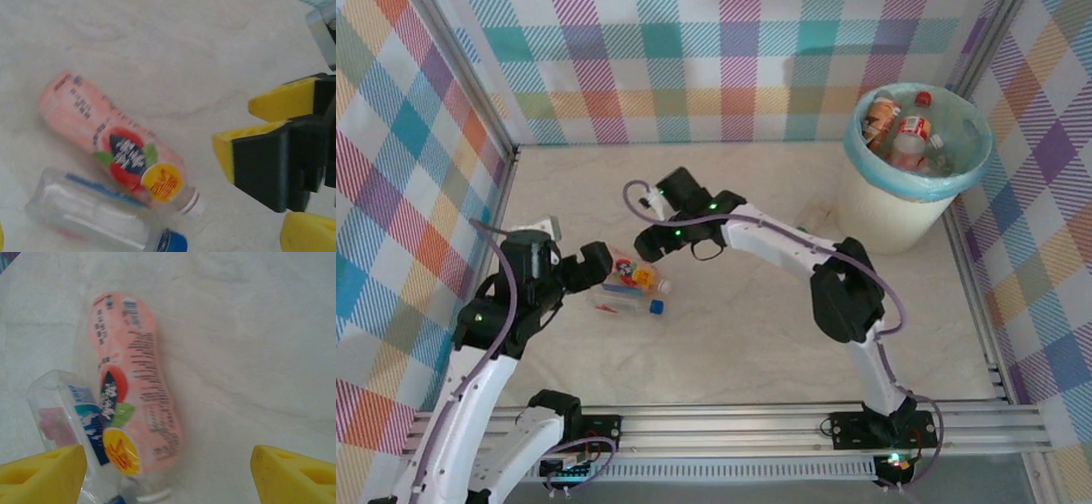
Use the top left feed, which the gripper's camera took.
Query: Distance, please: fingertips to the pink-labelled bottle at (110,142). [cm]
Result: 19.9 cm.
